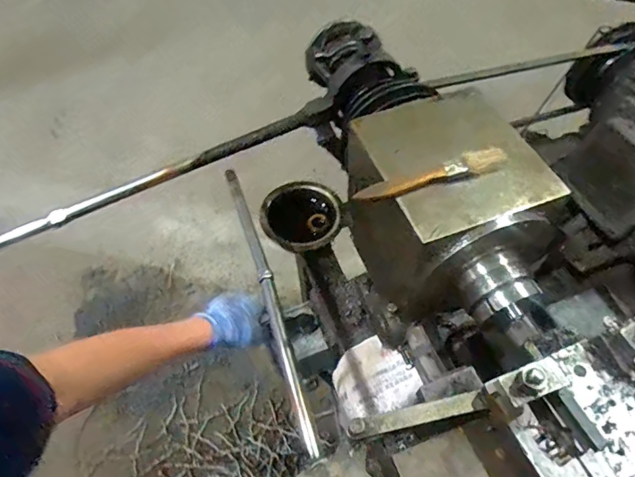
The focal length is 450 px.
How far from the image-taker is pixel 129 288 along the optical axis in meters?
1.598

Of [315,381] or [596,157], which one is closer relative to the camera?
[596,157]

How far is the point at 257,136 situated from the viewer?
608 mm

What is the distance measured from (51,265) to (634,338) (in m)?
1.692

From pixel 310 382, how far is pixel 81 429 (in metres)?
0.656

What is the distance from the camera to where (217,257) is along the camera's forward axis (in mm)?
1630

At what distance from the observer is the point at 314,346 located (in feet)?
2.322

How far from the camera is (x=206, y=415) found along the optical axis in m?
1.290

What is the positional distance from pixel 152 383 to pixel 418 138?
1206 millimetres

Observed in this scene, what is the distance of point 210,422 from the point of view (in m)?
1.276

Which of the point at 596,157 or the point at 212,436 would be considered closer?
the point at 596,157

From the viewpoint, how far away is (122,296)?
1590mm

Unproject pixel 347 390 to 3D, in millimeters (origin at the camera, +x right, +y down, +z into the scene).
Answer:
(43, 215, 626)

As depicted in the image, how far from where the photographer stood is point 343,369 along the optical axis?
649 mm

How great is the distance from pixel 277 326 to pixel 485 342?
250mm

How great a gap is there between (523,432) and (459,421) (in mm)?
63

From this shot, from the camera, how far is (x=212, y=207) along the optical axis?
1.639 metres

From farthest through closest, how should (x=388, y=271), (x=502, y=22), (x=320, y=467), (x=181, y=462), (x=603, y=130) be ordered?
1. (x=502, y=22)
2. (x=181, y=462)
3. (x=388, y=271)
4. (x=603, y=130)
5. (x=320, y=467)

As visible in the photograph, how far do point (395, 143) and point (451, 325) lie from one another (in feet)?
0.792

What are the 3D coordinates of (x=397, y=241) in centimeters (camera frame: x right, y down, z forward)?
(11.9, 0.5, 65.6)

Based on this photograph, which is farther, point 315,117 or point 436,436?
point 315,117

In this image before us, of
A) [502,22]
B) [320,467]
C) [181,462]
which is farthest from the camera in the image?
[502,22]

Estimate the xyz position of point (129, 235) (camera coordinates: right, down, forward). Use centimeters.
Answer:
(-68.8, -1.1, 165.5)
